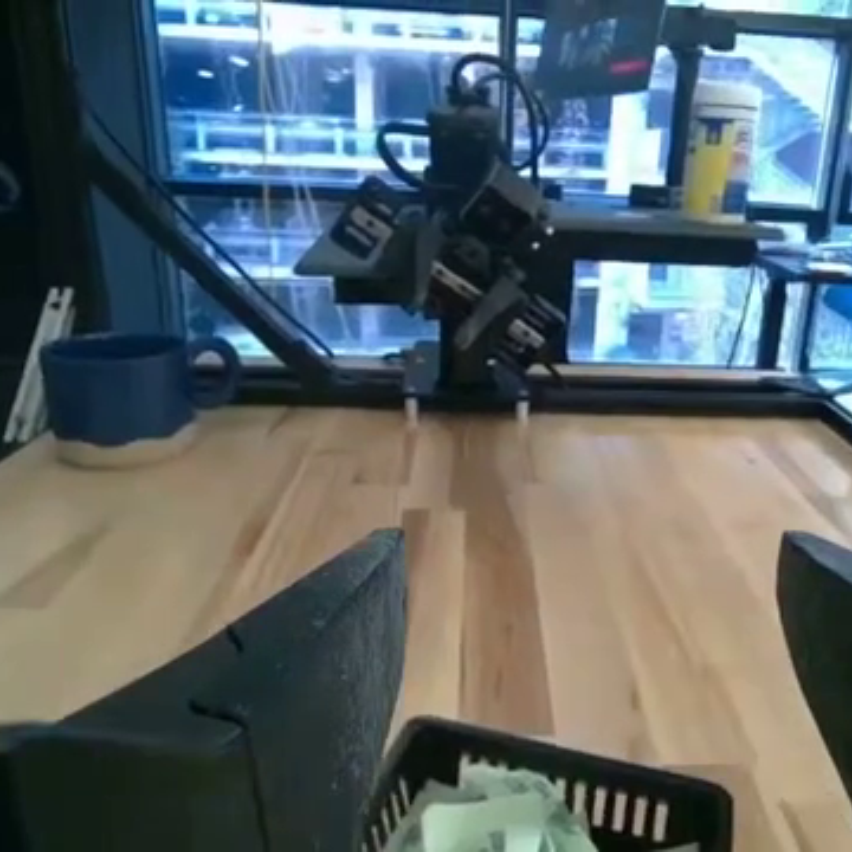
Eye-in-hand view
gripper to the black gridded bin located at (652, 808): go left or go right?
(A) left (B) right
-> (B) right
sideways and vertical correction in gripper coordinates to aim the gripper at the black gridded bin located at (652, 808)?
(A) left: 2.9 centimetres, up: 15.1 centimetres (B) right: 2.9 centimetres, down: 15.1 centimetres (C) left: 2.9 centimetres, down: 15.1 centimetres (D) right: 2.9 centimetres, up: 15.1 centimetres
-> (B) right: 2.9 centimetres, down: 15.1 centimetres
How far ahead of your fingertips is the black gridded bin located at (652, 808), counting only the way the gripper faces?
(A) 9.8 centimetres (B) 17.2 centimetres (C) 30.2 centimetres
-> (A) 9.8 centimetres
